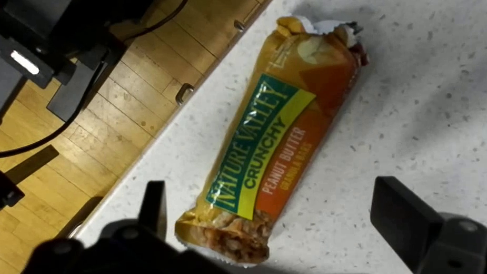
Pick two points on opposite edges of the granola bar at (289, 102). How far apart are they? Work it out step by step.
Physical size ≈ 12.2 cm
Endpoints: (214, 252), (331, 20)
Size in the image = √((331 - 214)² + (252 - 20)²) = 260 px
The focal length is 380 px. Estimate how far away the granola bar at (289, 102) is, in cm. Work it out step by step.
Depth = focal length · physical size / size in the image = 380 · 12.2 / 260 = 17.8 cm
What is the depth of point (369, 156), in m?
0.198
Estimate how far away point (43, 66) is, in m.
0.234
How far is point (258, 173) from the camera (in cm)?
17.7
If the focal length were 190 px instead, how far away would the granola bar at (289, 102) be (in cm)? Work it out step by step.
Depth = focal length · physical size / size in the image = 190 · 12.2 / 260 = 8.9 cm
